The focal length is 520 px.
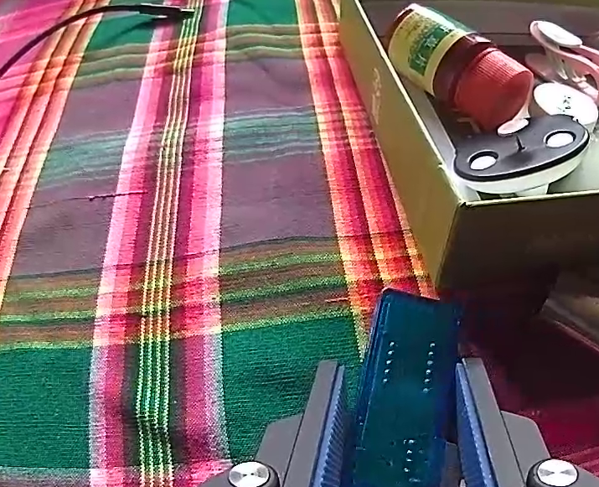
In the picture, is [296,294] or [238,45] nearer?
[296,294]

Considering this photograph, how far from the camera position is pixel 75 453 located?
12.1 cm

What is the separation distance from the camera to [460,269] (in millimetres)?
135

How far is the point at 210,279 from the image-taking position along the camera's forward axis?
0.499ft

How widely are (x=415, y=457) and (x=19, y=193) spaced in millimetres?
167

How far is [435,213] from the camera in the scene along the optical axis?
0.437 ft

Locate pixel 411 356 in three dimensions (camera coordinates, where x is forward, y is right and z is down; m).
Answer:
(0.117, 0.026, 0.027)

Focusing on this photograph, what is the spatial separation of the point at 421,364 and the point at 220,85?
14.9cm

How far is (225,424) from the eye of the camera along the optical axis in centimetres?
12.5

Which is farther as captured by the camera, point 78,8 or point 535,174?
point 78,8

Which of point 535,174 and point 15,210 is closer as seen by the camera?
point 535,174

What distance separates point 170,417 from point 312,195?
8.4cm

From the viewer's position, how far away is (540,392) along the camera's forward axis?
0.125 meters

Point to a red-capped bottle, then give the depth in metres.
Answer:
[464, 68], 0.173 metres

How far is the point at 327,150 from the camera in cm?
18.4

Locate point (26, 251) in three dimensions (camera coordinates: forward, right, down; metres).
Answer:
(0.162, -0.096, 0.003)

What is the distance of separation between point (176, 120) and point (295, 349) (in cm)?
11.1

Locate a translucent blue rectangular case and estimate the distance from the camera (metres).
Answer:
(401, 428), 0.108 metres

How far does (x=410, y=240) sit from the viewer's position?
0.517 feet
